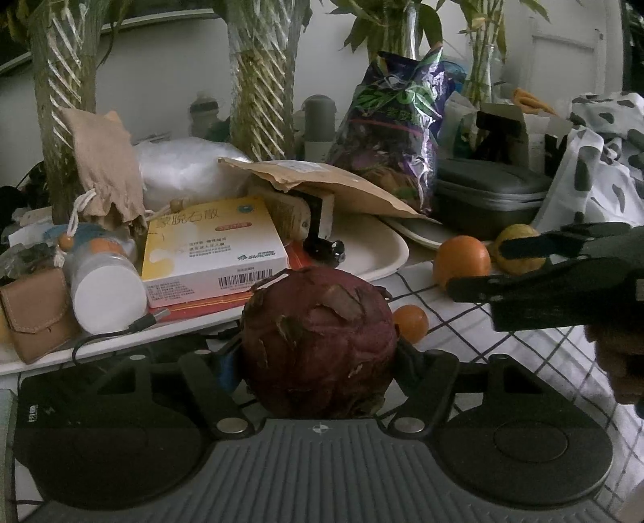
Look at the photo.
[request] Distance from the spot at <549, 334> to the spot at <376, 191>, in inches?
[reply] Close to 7.7 inches.
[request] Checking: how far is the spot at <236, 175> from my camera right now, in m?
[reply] 0.269 meters, roughly.
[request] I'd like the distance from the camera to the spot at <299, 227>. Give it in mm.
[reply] Around 275 millimeters.
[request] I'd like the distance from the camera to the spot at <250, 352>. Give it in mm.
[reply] It's roughly 112 millimeters from the lens.
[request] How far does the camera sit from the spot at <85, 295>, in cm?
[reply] Estimated at 14.0 centimeters.
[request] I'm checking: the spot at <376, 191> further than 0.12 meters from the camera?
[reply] Yes.
